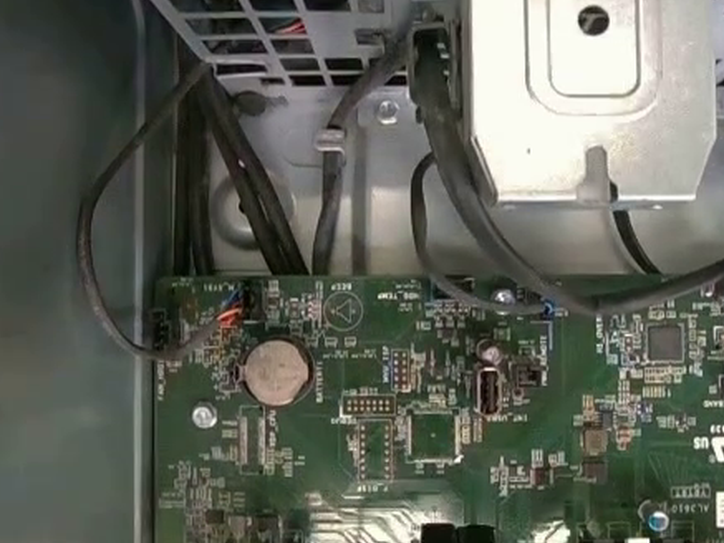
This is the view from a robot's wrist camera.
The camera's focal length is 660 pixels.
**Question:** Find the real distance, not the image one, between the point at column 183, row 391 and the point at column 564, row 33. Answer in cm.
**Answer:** ~15.4 cm

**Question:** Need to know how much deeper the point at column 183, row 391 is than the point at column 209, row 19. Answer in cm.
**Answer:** ~3.9 cm

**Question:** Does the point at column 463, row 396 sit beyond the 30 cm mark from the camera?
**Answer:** no

